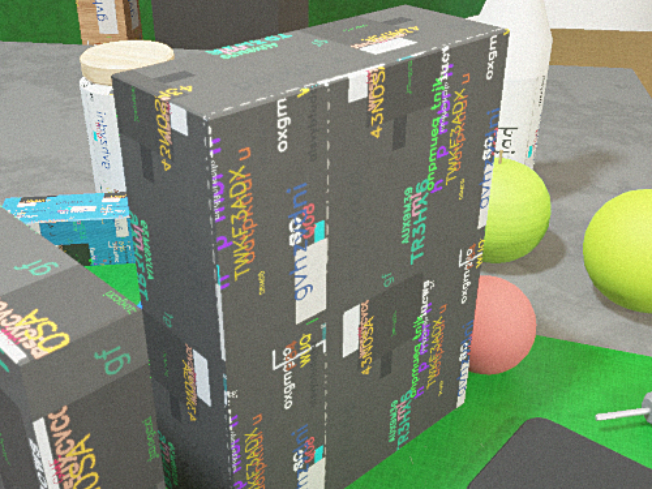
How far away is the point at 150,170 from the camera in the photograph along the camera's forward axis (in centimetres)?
28.2

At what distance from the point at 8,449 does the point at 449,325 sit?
0.726 ft

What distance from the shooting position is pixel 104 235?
0.552m

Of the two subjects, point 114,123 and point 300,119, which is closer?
point 300,119

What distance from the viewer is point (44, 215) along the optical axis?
1.797 ft

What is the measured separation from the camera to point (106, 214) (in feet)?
1.805

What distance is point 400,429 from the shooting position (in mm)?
401

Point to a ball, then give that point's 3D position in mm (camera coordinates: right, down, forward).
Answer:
(501, 326), at (95, 45, 428)

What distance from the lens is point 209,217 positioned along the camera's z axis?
262 mm

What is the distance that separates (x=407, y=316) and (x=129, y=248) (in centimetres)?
26.7

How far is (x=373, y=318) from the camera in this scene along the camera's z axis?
34.6 cm

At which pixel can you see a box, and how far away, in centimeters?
(308, 252), 29.9 centimeters

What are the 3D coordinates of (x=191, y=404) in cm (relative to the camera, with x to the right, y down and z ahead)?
(-5.6, 6.7, 32.7)

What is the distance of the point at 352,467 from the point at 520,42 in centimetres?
33.5

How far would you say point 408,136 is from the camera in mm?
314

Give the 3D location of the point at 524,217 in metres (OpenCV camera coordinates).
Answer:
(0.134, -0.018, 0.529)

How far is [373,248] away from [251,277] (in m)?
0.065
